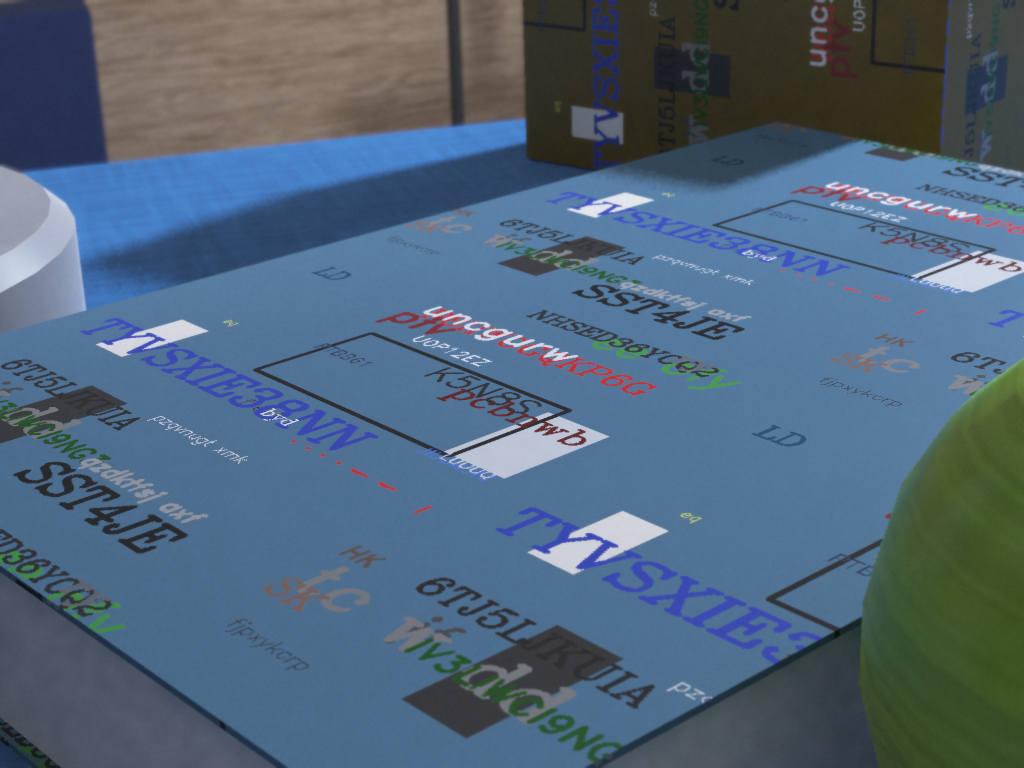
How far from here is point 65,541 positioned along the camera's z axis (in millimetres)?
226

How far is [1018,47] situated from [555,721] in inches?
12.17

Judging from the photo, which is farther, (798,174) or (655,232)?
(798,174)

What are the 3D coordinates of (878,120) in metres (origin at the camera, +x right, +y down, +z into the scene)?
(0.086, -0.062, 0.430)

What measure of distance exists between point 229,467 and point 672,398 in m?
0.06

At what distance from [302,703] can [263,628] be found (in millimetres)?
17

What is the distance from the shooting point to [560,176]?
0.48 m

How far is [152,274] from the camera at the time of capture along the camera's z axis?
1.368 feet

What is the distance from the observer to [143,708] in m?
0.20

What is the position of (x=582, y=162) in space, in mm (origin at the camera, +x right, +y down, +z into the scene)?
(19, -59, 488)

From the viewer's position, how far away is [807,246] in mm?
328

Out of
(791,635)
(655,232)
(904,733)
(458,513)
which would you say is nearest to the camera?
(904,733)

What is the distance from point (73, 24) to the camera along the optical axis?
256.6cm

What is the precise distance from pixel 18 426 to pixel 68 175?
253 mm

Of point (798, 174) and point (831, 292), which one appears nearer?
point (831, 292)

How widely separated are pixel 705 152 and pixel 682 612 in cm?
20.2

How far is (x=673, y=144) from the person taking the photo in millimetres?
468

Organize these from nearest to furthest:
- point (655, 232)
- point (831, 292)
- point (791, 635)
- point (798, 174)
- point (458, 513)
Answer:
point (791, 635) → point (458, 513) → point (831, 292) → point (655, 232) → point (798, 174)

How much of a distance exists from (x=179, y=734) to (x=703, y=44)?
0.963 feet

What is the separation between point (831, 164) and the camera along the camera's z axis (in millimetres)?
379

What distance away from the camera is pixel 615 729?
18.3 cm

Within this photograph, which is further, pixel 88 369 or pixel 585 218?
pixel 585 218

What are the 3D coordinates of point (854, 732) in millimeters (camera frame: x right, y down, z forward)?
(39, 40, 211)
